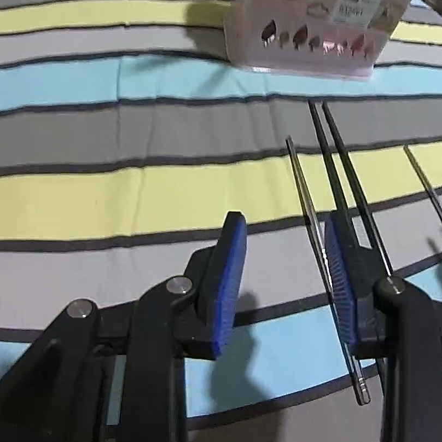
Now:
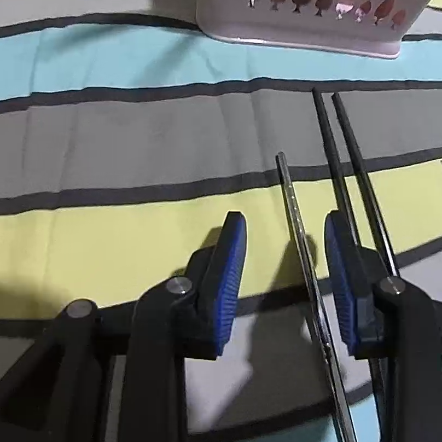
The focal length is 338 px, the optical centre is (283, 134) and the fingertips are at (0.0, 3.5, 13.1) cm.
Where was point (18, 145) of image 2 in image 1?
[113, 131]
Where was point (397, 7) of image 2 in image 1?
[367, 42]
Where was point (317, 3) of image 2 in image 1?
[309, 43]
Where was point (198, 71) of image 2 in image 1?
[232, 89]
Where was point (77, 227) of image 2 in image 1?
[160, 180]
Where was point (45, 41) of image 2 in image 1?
[124, 65]
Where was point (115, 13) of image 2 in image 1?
[172, 50]
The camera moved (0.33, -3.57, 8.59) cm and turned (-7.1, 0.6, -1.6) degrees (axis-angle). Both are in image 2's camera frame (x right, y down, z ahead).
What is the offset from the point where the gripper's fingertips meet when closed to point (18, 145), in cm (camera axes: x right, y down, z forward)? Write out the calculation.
In image 1: (113, 131)
Lens distortion: too large to triangulate
Depth by eye ≈ 11.7 cm
Right of the camera ≈ -11.9 cm
Down from the camera ≈ 0.5 cm
Offset = (right, down, depth) - fingertips = (-11.9, 0.5, 11.7) - (0.0, 3.5, 13.1) = (-11.9, -3.0, -1.4) cm
Between the fingers? no
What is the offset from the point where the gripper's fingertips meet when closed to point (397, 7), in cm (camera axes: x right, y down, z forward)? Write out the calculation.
In image 1: (367, 42)
Lens distortion: too large to triangulate
Depth by eye ≈ 19.5 cm
Right of the camera ≈ 7.3 cm
Down from the camera ≈ -8.0 cm
Offset = (right, down, depth) - fingertips = (7.3, -8.0, 19.5) - (0.0, 3.5, 13.1) = (7.3, -11.5, 6.4) cm
Between the fingers? no
